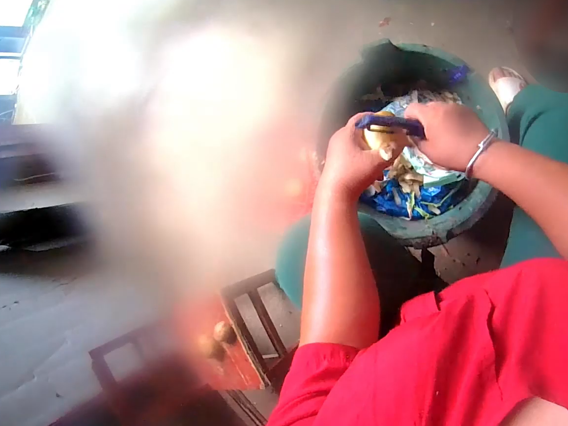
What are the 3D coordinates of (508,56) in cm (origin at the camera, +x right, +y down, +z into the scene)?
(59.6, -47.4, 59.8)

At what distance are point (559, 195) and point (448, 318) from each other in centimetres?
17.1

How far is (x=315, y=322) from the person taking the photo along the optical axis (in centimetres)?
30.7

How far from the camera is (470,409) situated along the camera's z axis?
4.97 inches

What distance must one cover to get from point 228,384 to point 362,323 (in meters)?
0.655

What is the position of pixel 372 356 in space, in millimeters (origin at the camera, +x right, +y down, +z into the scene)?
(66, 111, 208)

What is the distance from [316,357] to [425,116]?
28.8cm

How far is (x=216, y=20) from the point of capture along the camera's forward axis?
96.2 centimetres

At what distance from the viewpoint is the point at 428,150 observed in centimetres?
31.6

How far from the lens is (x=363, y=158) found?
0.328 metres

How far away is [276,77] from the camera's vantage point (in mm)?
873

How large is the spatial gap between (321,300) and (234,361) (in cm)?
55.0

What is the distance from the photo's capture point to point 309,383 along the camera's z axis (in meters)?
0.247

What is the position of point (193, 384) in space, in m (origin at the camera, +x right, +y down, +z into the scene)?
(-0.298, 0.503, 0.790)

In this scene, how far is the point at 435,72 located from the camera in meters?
0.466

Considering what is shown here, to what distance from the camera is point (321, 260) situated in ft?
1.078
